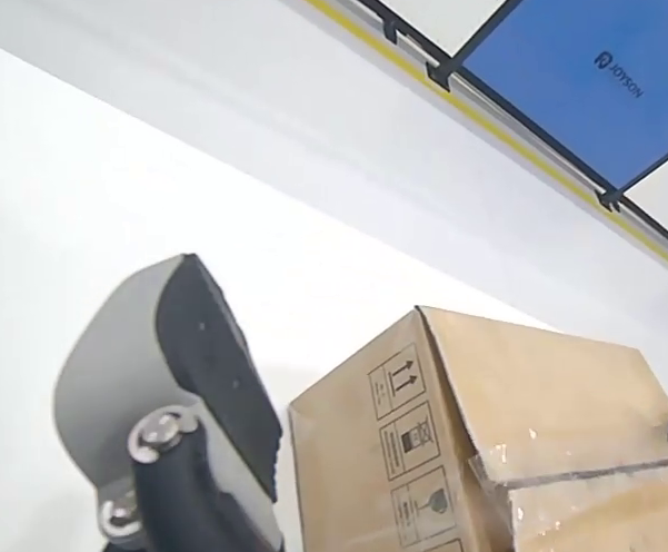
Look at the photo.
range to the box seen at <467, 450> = 0.291 meters
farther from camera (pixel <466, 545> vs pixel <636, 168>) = Pixel <636, 168>
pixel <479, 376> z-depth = 0.326 meters
